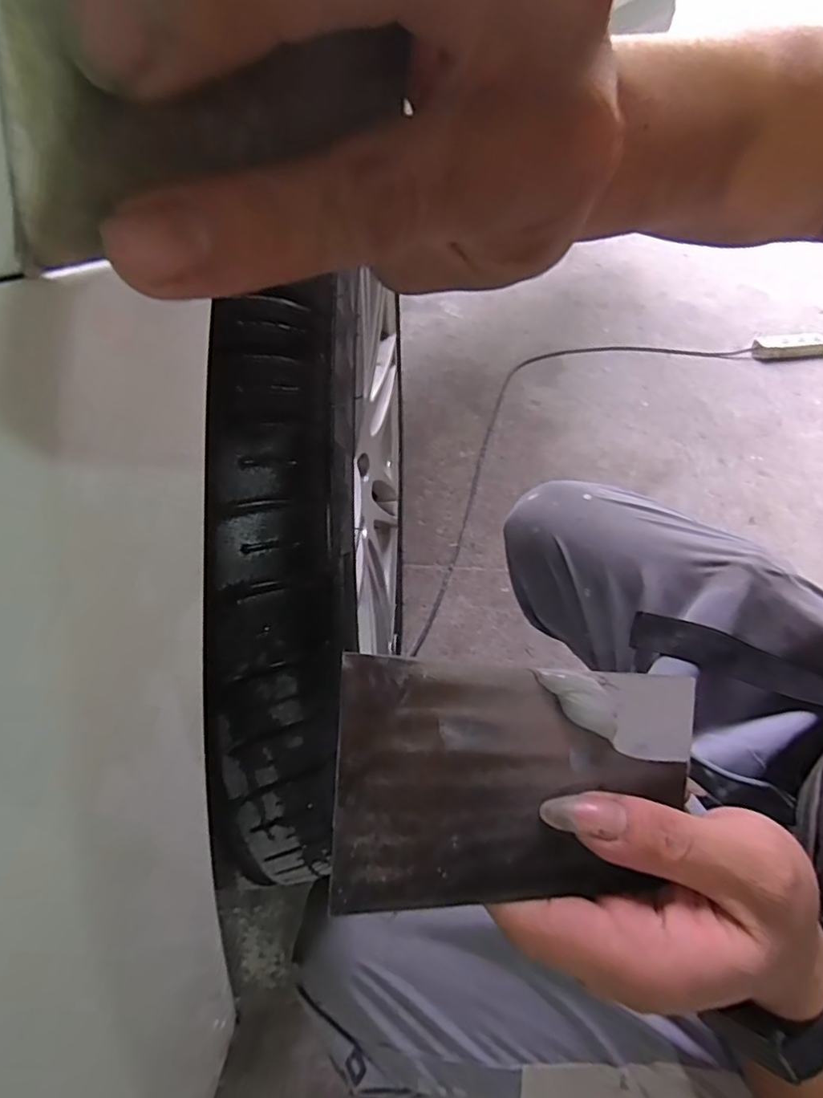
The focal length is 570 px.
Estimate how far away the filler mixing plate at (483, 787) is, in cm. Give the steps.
Edges: (336, 783), (688, 783)
Physical span ≈ 12.0 cm
Span in pixels = 688 − 336 = 352 px
Distance = focal length × physical span / span in pixels = 570 × 12.0 / 352 = 19.4 cm
